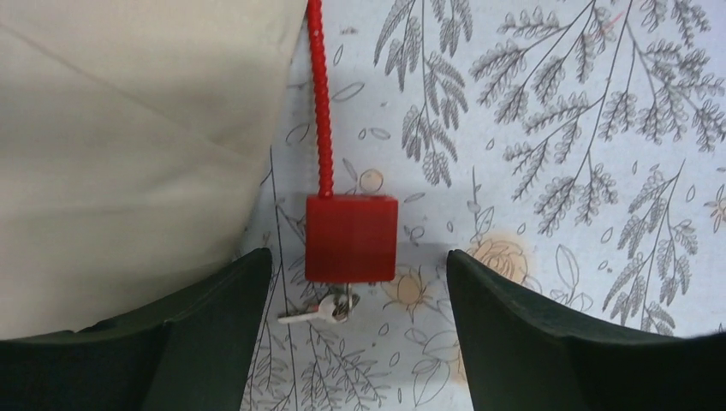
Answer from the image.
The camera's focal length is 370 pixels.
Is the gap between the camera and the spot at 382,394 smaller than 0.08 m?
Nope.
If I'm looking through this camera, how far away is the spot at 226,62?
Around 0.105 m.
Give the 3D distance separating the spot at 134,244 and the spot at 226,62.
Around 0.058 m.
distance camera the spot at 389,22
Around 0.133 m.
Compute the depth of the spot at 431,390 in camera coordinates.
Around 0.167 m.
